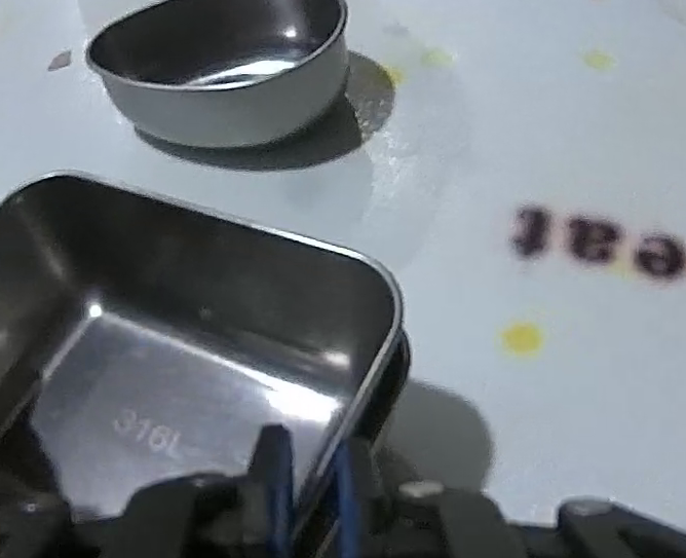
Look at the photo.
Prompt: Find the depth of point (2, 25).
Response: ~0.452 m

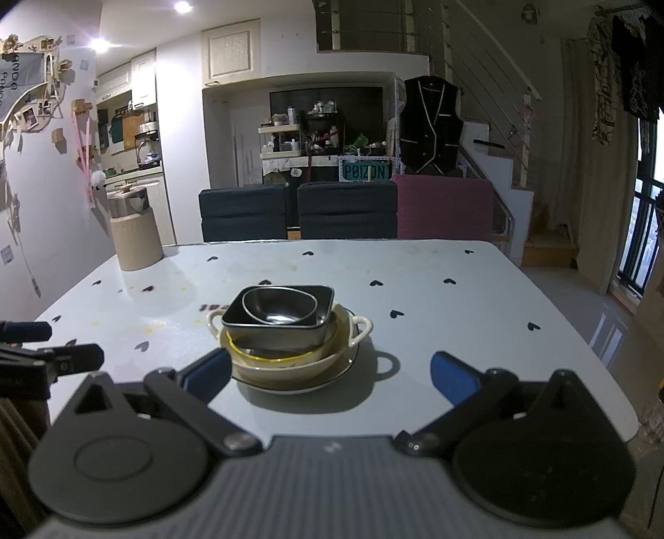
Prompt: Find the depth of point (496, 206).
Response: ~2.078 m

